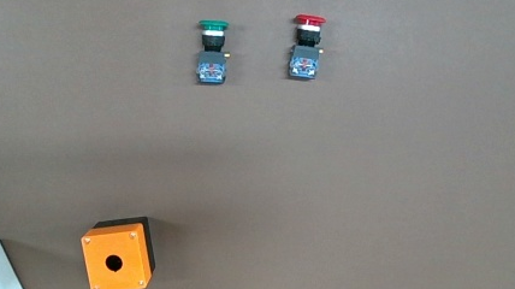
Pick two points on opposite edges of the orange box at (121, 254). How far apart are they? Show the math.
Actual size ≈ 8.5 cm
Opposite edges: (85, 261), (152, 250)
Apparent size = √((152 − 85)² + (261 − 250)²) = 68 px
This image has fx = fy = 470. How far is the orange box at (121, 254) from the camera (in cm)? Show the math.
Depth = focal length × actual size ÷ apparent size = 470 × 8.5 ÷ 68 = 58.8 cm
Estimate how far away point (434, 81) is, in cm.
62.2
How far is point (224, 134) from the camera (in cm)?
63.1
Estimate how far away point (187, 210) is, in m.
0.647
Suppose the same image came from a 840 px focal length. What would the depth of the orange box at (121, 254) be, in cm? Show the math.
Depth = focal length × actual size ÷ apparent size = 840 × 8.5 ÷ 68 = 105.0 cm
